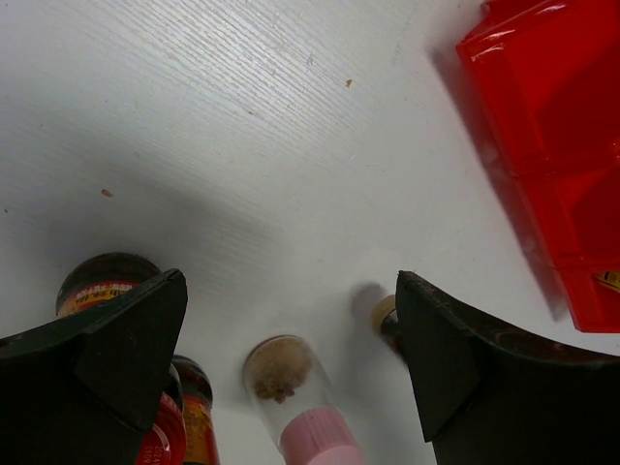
Let me know the depth of the spot at pixel (389, 46).
10.3 in
Let me know the depth of the spot at pixel (517, 380).
2.5 in
What's the camera's distance to the spot at pixel (325, 269)?
12.1 in
Q: distance between the spot at pixel (186, 259) and the spot at pixel (325, 269)?
4.3 in
Is the spot at pixel (121, 365) more remote from the camera than the spot at pixel (149, 117)?
no
For this image, determine the depth of the spot at pixel (393, 150).
11.5 in
Give me the range from the camera to the spot at pixel (186, 259).
10.4 in
